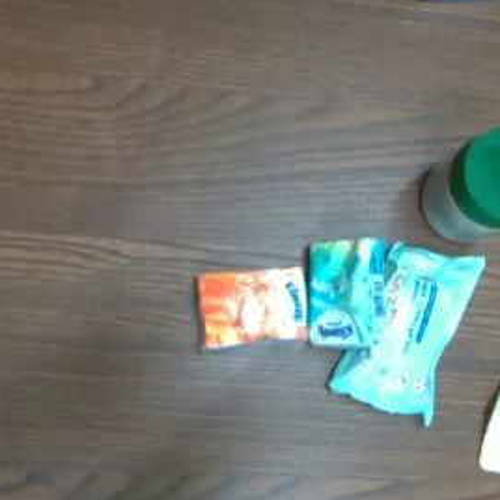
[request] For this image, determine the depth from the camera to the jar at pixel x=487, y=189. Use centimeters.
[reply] 39.7 cm
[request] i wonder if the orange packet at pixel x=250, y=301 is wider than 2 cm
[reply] yes
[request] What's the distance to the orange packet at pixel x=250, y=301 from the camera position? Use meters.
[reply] 0.416 m
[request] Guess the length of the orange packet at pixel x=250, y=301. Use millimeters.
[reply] 70 mm
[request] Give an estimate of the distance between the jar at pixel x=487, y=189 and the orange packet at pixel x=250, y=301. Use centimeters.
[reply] 17.5 cm
